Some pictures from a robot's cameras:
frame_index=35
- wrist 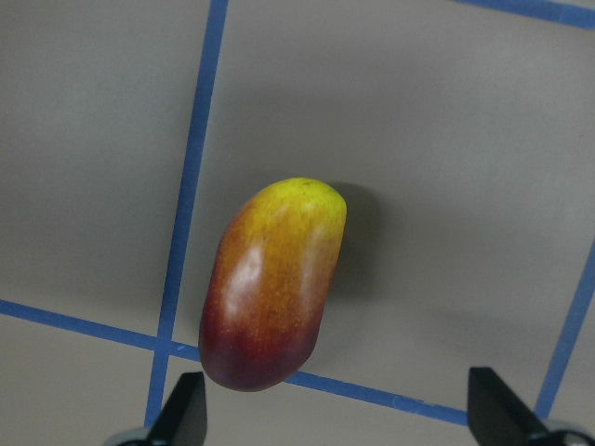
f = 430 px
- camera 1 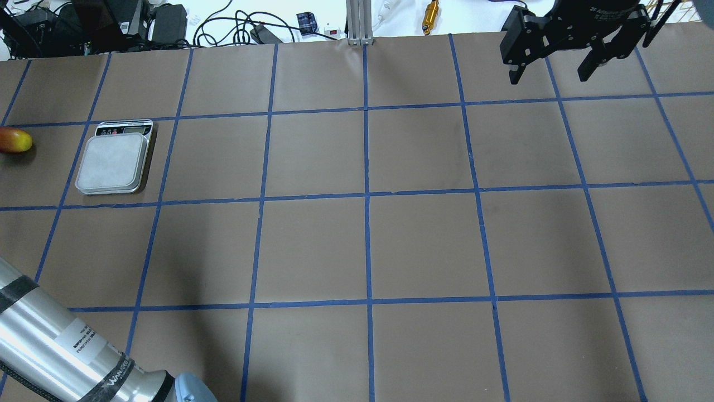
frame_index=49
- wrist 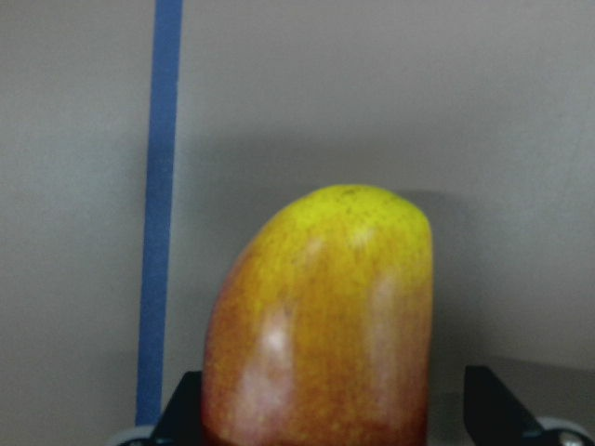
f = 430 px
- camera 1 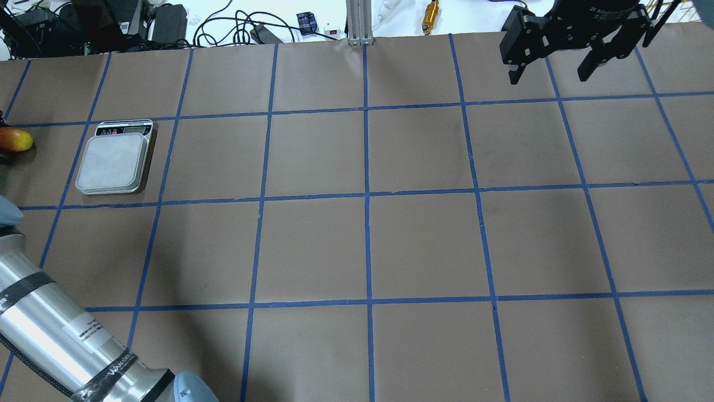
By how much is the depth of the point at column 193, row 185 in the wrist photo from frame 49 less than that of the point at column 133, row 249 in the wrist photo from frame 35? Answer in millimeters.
109 mm
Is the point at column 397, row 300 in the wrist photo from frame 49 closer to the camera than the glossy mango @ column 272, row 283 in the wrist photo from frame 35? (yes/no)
yes
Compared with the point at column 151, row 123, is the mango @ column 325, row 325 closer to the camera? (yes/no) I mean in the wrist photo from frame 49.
yes
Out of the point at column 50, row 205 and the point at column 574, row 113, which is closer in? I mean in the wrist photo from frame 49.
the point at column 574, row 113
